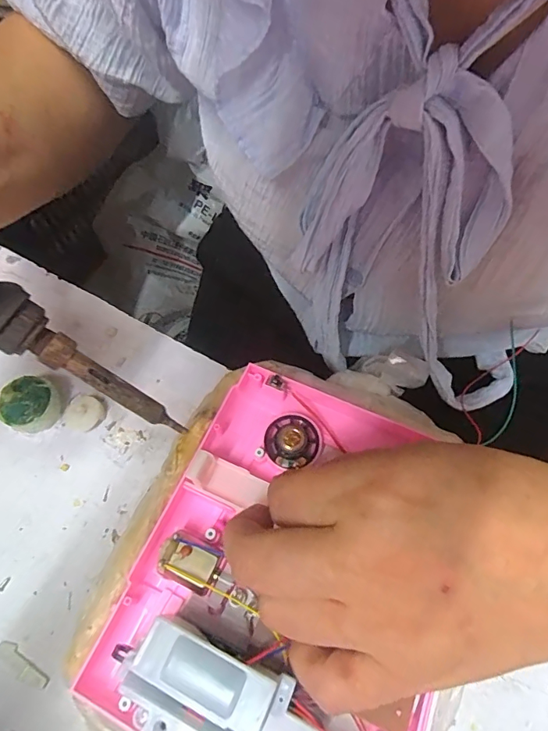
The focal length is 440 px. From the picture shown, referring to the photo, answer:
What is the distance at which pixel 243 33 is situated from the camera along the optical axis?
17.1 cm

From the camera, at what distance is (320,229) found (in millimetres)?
201

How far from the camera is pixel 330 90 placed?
189 mm

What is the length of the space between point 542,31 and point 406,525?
6.64 inches

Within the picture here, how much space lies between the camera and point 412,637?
0.137m

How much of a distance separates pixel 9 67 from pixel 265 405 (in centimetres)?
26.5

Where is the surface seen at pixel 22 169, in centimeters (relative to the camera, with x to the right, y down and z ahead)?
(-14.4, -11.2, 25.0)

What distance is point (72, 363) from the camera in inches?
6.20

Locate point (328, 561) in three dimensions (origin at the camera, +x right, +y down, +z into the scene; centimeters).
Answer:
(1.7, 6.3, 14.2)

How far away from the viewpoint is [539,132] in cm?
16.6

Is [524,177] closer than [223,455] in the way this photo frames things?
Yes

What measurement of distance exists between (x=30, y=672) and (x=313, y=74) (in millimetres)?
303

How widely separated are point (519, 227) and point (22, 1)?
0.317 m

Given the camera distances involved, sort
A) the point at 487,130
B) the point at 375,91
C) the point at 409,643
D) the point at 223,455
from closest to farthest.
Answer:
the point at 409,643
the point at 487,130
the point at 375,91
the point at 223,455

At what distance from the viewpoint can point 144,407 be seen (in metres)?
0.170

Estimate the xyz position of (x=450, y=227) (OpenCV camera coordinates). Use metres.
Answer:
(0.076, -0.059, 0.189)

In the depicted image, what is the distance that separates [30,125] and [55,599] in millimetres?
264

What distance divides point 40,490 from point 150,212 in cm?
64.2

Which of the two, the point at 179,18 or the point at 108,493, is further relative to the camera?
the point at 108,493

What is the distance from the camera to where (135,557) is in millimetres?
200

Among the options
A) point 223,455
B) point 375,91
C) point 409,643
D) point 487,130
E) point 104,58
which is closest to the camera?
point 409,643

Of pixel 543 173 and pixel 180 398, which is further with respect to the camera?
pixel 180 398

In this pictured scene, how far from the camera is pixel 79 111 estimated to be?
11.38 inches
